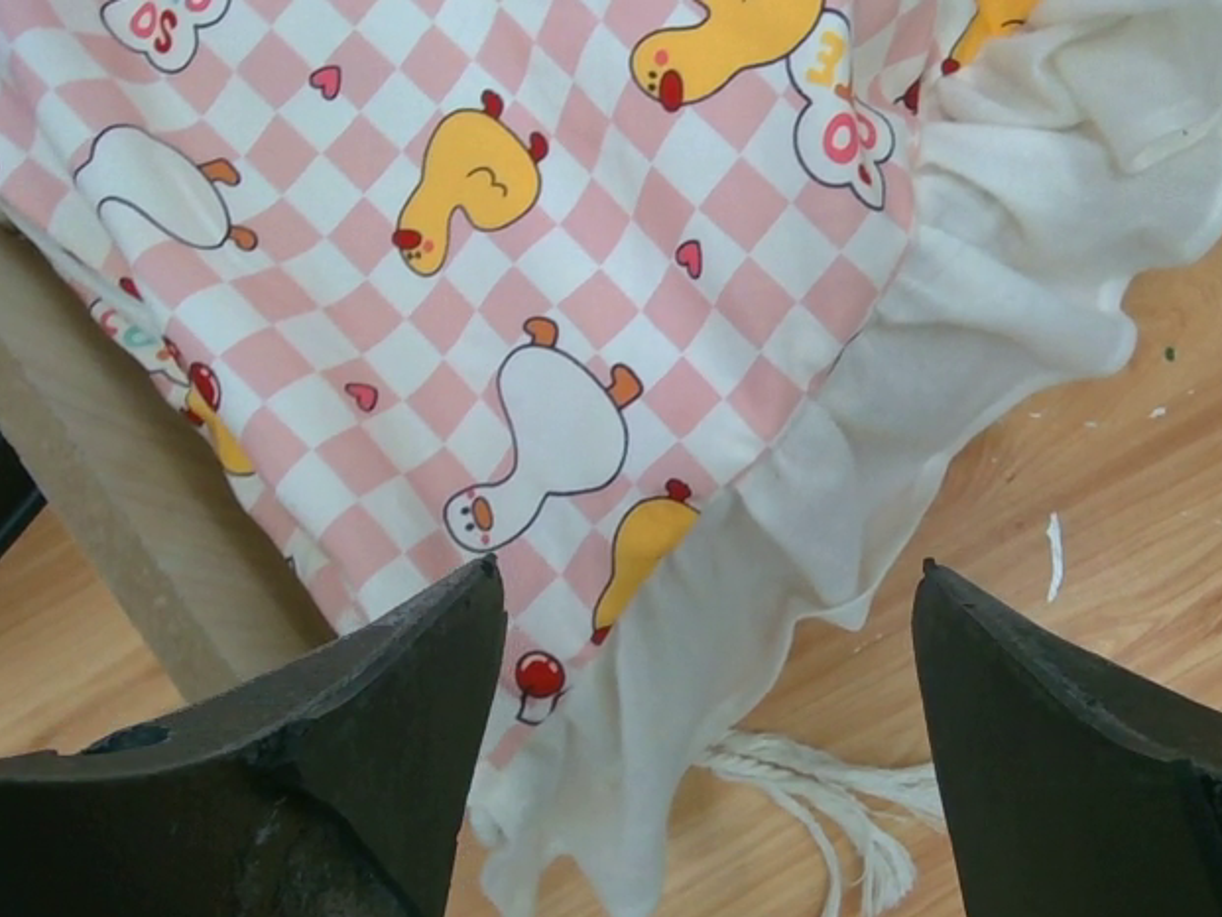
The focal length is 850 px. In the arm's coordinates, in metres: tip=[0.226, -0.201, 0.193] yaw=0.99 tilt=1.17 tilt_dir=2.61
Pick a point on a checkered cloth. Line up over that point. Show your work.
Checkered cloth: at (205, 136)
Where the gripper would land: (742, 628)
Offset right in the image ≈ -0.147 m
Offset up in the image ≈ 0.131 m
Image right, in the arm's axes = (cos(yaw), sin(yaw)) = (cos(0.99), sin(0.99)) = (0.549, 0.836)
Image up, in the arm's axes = (-sin(yaw), cos(yaw)) = (-0.836, 0.549)
Move = offset right × image right + offset up × image up = -0.147 × (0.549, 0.836) + 0.131 × (-0.836, 0.549) = (-0.190, -0.051) m
Target = tip + move = (0.226, -0.201) + (-0.190, -0.051) = (0.036, -0.252) m
Length of the move = √((-0.190)² + (-0.051)²) = 0.197 m
Lined up to begin with (within 0.02 m)? 0.197 ≥ 0.02, so no
